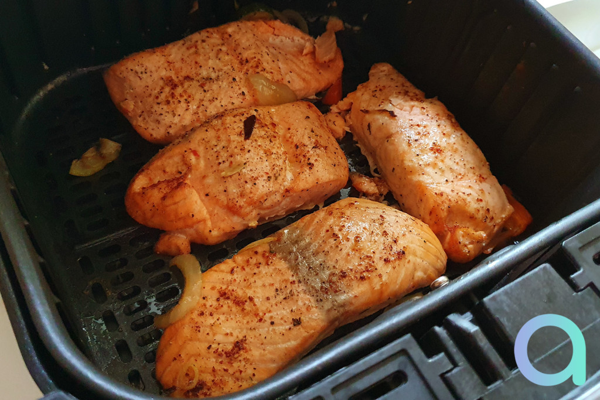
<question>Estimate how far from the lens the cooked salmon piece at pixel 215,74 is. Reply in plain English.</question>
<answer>Somewhere near 33.2 cm.</answer>
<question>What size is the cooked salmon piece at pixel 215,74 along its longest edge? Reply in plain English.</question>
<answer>Looks like 11.6 cm.</answer>
